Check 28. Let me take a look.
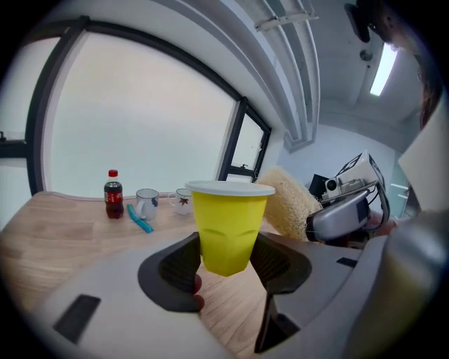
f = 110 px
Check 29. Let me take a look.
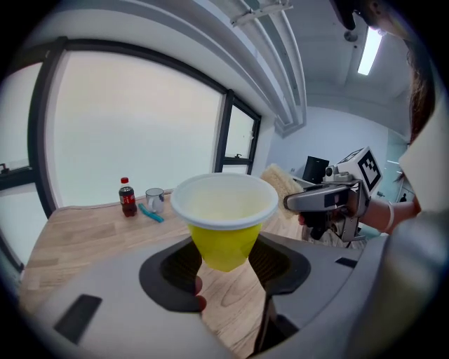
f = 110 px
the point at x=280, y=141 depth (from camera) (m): 2.35
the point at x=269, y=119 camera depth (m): 1.66
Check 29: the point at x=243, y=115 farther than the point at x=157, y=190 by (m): 1.01
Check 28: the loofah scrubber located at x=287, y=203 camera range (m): 0.08
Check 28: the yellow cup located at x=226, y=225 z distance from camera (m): 0.06
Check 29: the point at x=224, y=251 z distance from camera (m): 0.06
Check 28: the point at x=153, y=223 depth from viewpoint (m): 0.31
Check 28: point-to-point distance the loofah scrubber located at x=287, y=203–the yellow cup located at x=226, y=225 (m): 0.06
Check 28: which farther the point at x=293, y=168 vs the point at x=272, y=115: point at x=293, y=168
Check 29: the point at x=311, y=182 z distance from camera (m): 1.72
